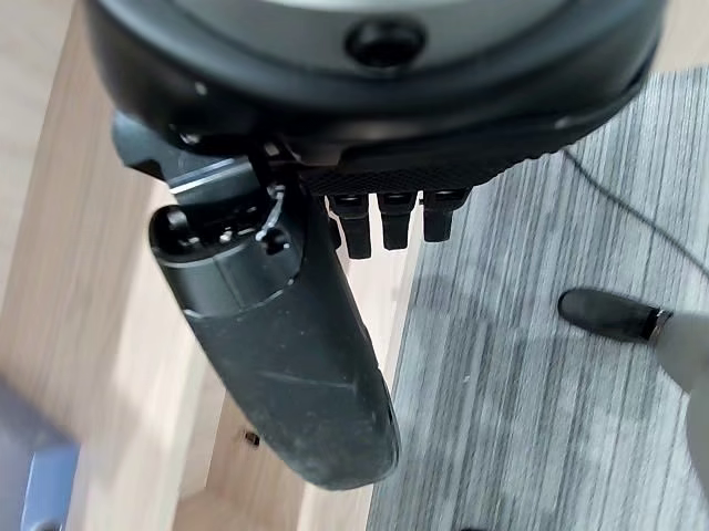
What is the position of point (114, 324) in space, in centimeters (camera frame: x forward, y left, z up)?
(28.5, 20.4, -4.1)

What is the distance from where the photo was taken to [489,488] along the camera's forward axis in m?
0.567

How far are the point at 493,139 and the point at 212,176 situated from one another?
0.053 meters

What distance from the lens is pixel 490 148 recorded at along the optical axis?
0.209ft

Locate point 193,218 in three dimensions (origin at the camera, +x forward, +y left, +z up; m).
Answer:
(0.068, 0.033, 0.012)

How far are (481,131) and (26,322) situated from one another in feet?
1.615

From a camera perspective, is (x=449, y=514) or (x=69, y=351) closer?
(x=69, y=351)

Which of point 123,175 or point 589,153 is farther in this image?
point 589,153

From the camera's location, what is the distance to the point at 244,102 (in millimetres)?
52

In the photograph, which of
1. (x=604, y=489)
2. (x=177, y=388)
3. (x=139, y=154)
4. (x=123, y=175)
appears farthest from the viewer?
(x=604, y=489)

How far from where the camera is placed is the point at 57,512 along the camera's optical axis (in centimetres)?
27.6

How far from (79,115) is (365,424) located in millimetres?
466

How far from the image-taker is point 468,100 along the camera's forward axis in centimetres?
5.4

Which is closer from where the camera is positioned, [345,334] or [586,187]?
[345,334]

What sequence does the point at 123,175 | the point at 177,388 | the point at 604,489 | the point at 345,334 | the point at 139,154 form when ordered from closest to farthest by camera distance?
the point at 139,154
the point at 345,334
the point at 177,388
the point at 123,175
the point at 604,489

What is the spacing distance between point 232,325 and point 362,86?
53 mm

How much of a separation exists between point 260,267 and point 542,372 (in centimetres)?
61.4

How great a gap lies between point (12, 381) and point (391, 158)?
0.499 m

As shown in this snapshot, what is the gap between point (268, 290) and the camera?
70mm

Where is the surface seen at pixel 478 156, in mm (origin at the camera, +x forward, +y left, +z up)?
(66, -25, 24)

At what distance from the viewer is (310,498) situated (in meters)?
0.562

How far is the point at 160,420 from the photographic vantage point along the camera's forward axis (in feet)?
0.801

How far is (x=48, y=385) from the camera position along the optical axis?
0.321 meters
